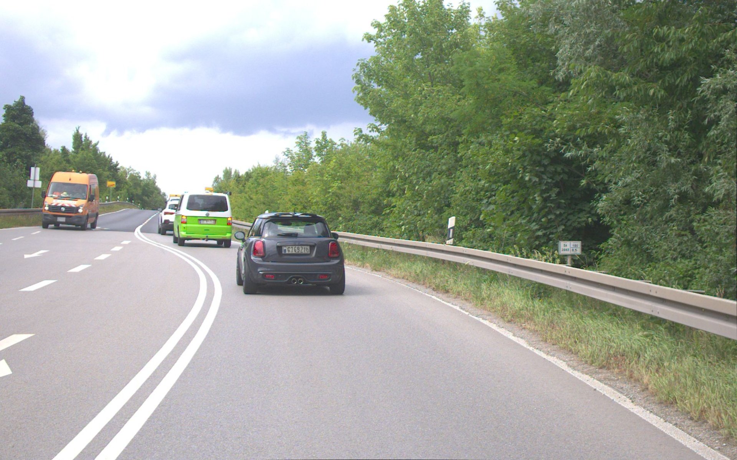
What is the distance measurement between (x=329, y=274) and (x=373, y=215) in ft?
78.4

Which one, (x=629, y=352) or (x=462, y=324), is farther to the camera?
(x=462, y=324)

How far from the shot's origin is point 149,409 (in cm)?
961

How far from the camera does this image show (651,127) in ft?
67.4

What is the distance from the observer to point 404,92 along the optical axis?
38.0m

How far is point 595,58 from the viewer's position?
22392 mm

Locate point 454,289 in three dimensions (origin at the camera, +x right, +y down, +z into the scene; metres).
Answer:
(1.55, 1.12, 23.15)

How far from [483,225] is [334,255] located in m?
7.78

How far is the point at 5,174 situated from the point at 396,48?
98.2ft

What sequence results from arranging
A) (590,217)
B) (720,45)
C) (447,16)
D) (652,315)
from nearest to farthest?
(652,315)
(720,45)
(590,217)
(447,16)

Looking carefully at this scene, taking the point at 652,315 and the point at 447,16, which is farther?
the point at 447,16

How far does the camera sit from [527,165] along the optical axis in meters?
26.9

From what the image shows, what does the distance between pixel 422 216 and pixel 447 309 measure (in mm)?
17930

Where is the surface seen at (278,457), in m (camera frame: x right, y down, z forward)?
(-0.53, 1.38, 7.86)

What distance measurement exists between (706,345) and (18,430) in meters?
6.38

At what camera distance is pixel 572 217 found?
89.0 feet

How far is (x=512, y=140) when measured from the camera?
2716 centimetres

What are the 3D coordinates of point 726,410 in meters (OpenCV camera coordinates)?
(2.50, 1.28, 9.15)

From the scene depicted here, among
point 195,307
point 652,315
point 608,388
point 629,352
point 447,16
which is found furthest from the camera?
point 447,16

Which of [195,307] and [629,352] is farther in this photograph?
[195,307]

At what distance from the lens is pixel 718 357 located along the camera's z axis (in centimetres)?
1134

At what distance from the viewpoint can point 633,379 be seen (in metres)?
11.2

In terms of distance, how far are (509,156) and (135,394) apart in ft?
57.3
